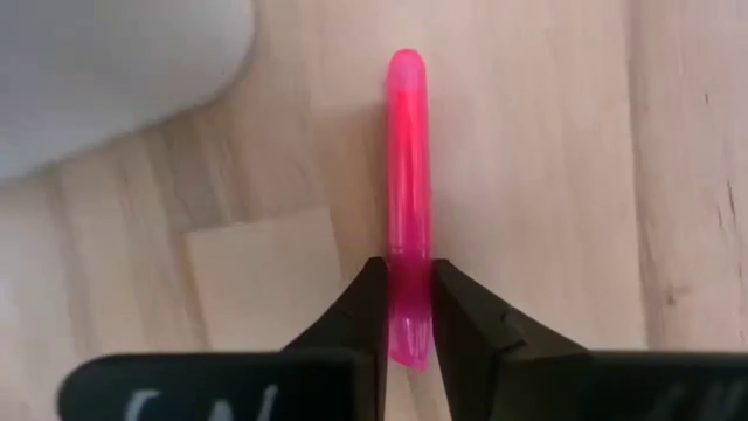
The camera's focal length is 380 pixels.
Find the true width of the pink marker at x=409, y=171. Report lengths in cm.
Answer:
Roughly 1.1 cm
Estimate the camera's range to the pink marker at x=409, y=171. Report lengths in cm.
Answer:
Roughly 9.9 cm
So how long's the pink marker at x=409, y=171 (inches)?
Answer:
Roughly 3.4 in
